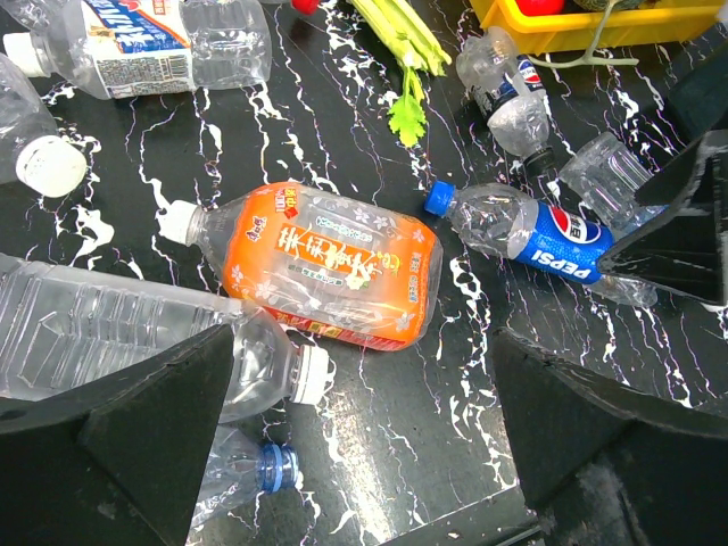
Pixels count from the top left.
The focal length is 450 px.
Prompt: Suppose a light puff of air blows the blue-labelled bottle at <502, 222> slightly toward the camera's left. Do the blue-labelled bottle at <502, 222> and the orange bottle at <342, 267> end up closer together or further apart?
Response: Closer together.

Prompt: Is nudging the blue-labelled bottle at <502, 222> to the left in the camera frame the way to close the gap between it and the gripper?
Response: Yes.

